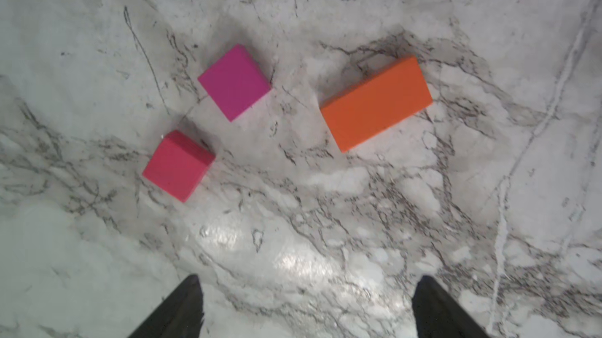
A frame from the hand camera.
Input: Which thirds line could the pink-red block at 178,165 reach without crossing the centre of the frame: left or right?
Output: Left
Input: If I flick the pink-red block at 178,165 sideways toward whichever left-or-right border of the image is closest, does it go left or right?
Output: Left
